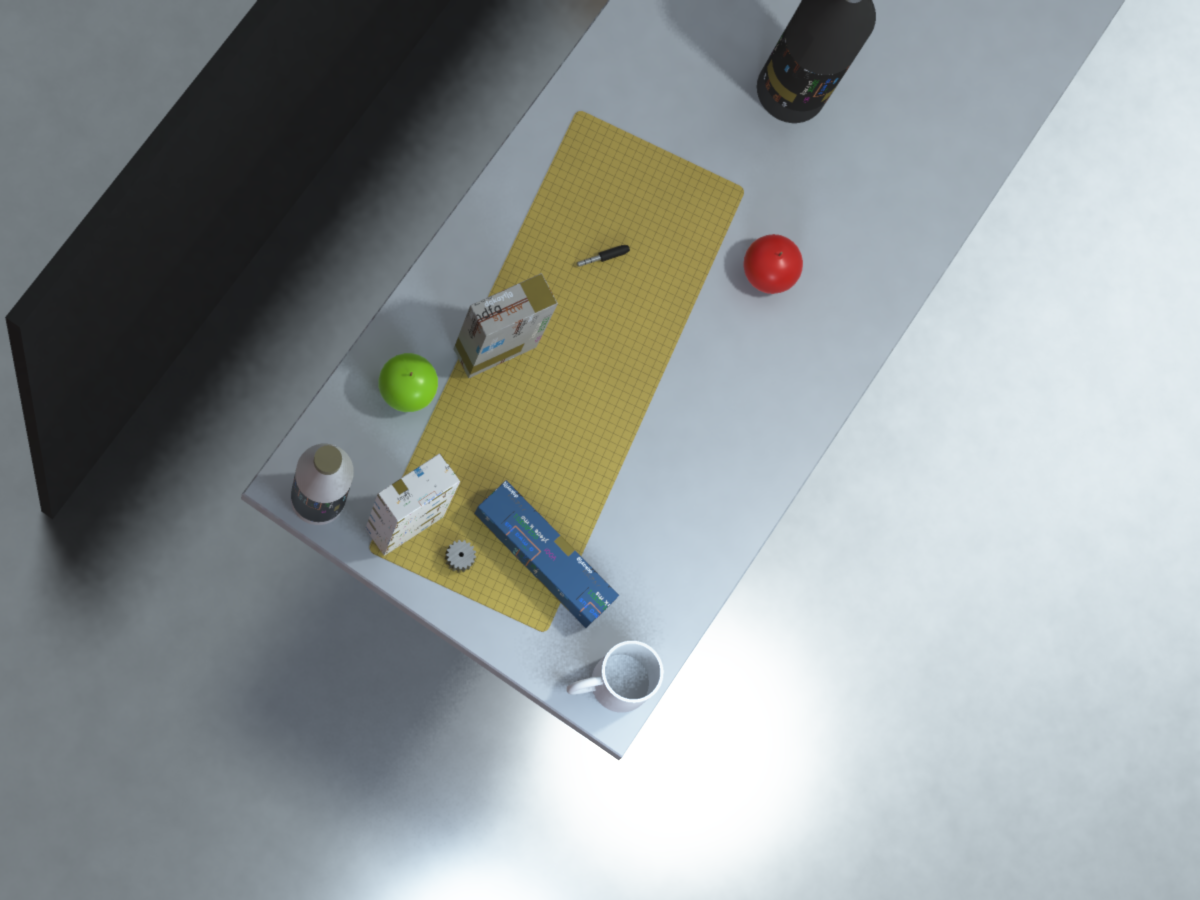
From the viewpoint of this photo, the plug near (606, 255) is 3.12 m away.
Going straight from the box near (546, 554) to the bottle near (321, 484) covers 0.29 m.
Measured in 3D, the distance from the point at (468, 342) to the mug near (623, 677) is 0.42 m.
